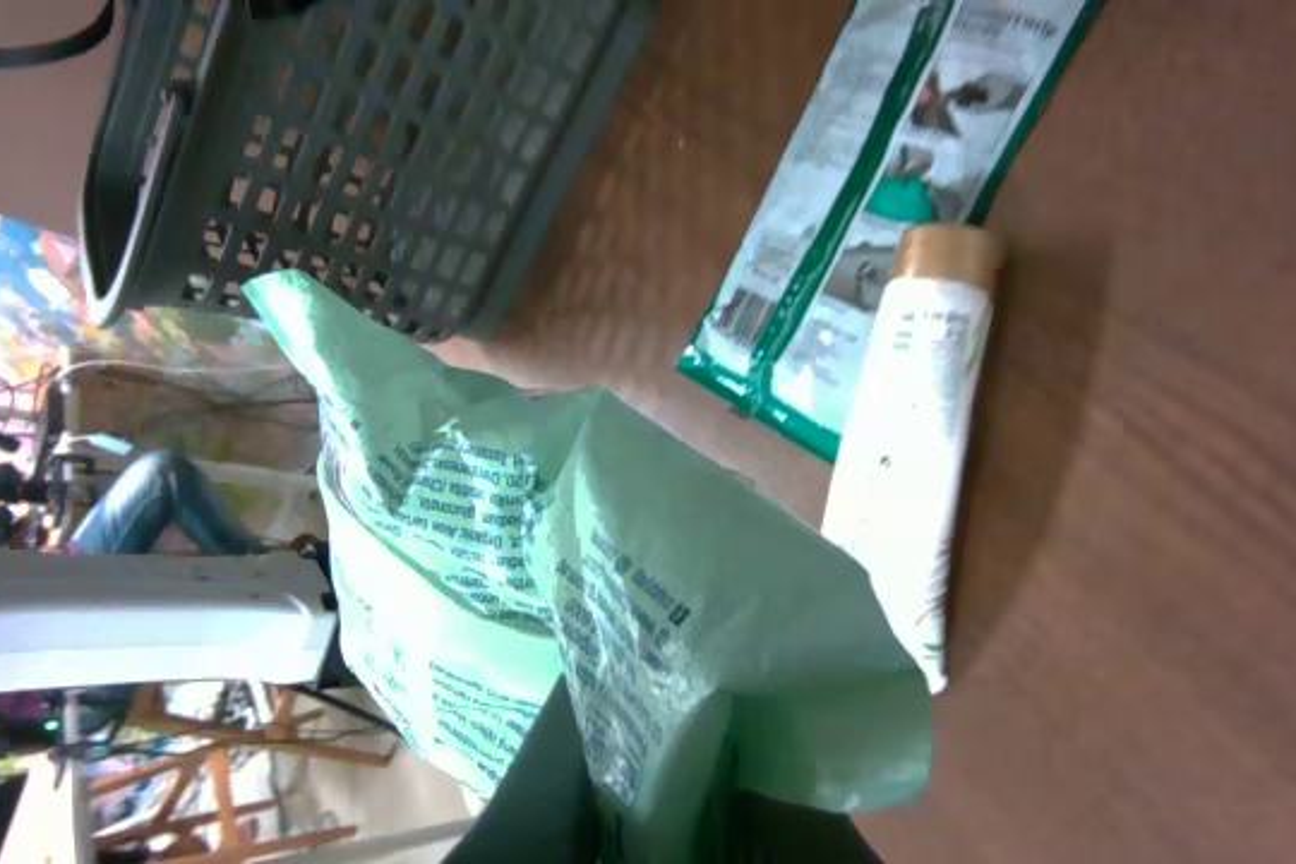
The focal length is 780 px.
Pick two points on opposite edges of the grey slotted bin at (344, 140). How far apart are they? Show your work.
Real span ≈ 39.9 cm
Edge pixels: (90, 170), (574, 170)
Span in pixels = 574 - 90 = 484 px
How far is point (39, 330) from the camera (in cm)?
228.4
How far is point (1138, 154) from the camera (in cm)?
34.3
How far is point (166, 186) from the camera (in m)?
0.450
